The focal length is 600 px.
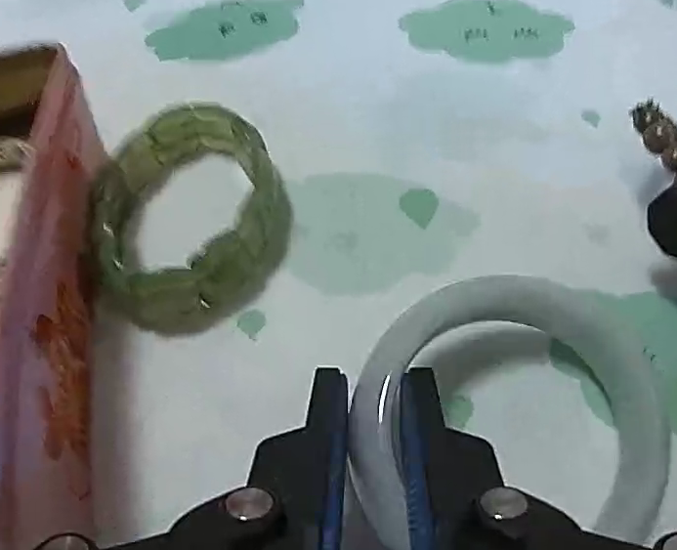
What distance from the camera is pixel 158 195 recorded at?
0.182 metres

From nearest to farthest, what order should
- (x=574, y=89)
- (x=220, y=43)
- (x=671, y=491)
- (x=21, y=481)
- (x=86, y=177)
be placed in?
1. (x=21, y=481)
2. (x=671, y=491)
3. (x=86, y=177)
4. (x=574, y=89)
5. (x=220, y=43)

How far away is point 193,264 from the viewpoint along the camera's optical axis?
0.149 m

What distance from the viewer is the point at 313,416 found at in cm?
10.6

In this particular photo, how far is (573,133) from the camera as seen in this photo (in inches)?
7.51

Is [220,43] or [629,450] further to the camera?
[220,43]

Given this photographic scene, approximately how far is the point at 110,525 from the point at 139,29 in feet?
0.649

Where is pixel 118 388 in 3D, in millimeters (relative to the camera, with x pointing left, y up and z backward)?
(56, -30, -146)

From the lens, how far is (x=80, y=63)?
22.3 centimetres

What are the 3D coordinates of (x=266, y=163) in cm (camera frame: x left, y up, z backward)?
(2.1, 3.2, -17.0)

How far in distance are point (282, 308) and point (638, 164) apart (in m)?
0.125

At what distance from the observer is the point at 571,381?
0.142 meters

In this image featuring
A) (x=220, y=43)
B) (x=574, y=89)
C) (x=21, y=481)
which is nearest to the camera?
(x=21, y=481)

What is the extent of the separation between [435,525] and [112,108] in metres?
0.186

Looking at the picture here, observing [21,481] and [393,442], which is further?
[393,442]

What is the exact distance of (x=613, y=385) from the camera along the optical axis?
13.4cm

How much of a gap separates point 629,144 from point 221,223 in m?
0.138

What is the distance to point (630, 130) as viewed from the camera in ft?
0.624

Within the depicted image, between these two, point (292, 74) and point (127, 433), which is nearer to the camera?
point (127, 433)

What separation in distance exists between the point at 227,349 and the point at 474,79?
131 mm

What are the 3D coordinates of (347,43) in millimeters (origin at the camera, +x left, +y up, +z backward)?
(-3, 89, -220)

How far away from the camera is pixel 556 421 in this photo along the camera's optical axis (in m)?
0.136

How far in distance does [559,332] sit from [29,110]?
0.575ft
